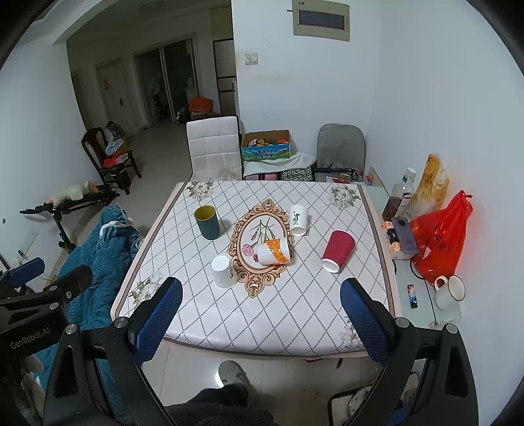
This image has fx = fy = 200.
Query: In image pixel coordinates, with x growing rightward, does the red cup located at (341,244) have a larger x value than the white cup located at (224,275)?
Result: yes
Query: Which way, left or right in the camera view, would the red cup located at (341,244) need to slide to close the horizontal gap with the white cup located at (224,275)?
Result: left
